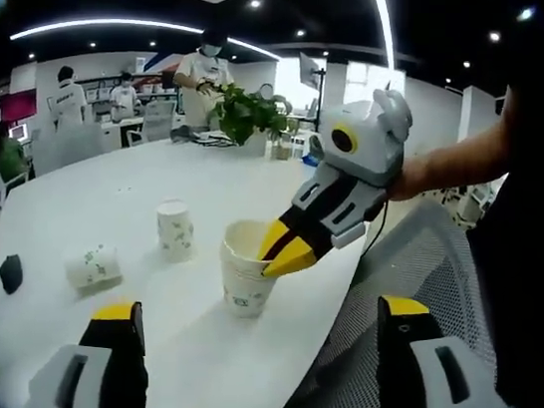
the upright cup at pixel (246, 267) z distance from camera: 18.7 centimeters.
sensor-to-spot at pixel (346, 64) distance: 465.4 centimeters.
the table at pixel (135, 190) observed depth: 51.2 centimeters.
the inverted cup at pixel (175, 228) depth: 29.1 centimeters.
farther target (the spot at pixel (125, 309), the spot at pixel (108, 54)): The spot at pixel (108, 54).
